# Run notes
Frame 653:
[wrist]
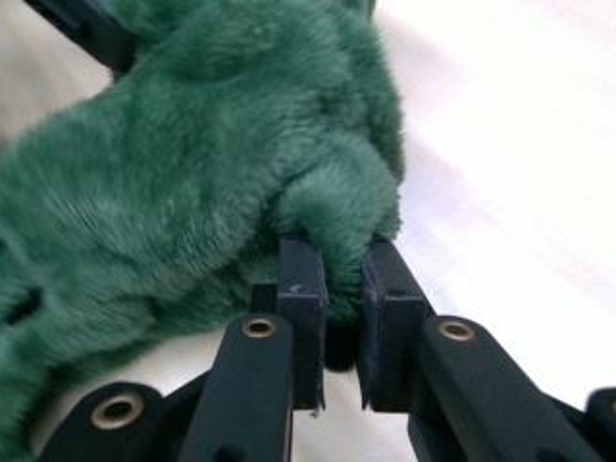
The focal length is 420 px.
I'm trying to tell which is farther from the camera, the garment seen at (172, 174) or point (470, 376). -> The garment seen at (172, 174)
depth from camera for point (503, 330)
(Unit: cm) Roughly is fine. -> 14 cm
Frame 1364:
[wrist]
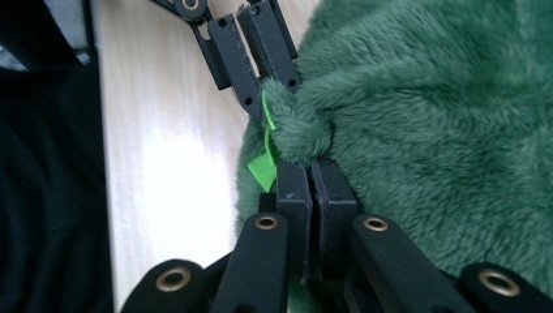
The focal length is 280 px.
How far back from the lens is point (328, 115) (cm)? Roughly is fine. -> 9 cm
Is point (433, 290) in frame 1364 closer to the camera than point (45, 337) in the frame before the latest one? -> Yes
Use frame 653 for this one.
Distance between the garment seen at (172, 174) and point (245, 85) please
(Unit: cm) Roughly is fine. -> 3 cm
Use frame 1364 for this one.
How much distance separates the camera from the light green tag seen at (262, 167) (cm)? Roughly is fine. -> 10 cm
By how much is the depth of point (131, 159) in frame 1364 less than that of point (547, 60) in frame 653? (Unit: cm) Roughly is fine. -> 3 cm
